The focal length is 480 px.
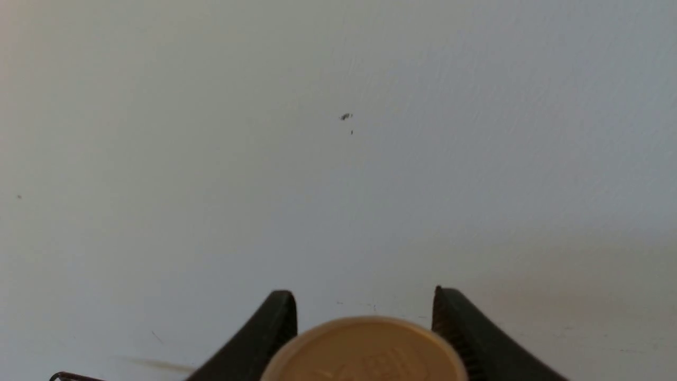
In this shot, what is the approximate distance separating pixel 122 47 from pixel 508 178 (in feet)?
0.651

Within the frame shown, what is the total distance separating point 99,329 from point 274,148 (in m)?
0.261

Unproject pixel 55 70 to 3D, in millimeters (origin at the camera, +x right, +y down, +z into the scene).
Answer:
(-162, -71, 266)

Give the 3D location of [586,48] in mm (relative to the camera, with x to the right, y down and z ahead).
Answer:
(86, -55, 175)

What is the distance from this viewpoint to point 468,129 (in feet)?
0.675

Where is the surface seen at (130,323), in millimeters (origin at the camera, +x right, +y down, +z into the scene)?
(-170, 97, 374)

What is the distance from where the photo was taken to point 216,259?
301 mm

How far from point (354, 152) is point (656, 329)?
163mm

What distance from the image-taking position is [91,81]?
26.1 centimetres

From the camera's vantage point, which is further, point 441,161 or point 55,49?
point 55,49

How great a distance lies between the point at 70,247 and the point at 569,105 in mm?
336

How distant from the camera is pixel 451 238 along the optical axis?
23.6cm

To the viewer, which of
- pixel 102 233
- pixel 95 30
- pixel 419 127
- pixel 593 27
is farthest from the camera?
pixel 102 233

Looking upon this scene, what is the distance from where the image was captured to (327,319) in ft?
0.966

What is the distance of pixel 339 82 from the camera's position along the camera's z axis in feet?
0.704

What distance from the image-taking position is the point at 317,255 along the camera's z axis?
271mm

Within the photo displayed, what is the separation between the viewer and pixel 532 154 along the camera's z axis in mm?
202

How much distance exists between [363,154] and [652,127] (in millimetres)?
117

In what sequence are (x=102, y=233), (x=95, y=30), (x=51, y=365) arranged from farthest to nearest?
(x=51, y=365), (x=102, y=233), (x=95, y=30)

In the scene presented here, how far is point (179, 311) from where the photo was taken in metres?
0.344

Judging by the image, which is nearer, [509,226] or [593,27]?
[593,27]

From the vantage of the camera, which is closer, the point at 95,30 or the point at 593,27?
the point at 593,27

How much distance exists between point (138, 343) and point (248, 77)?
0.263m
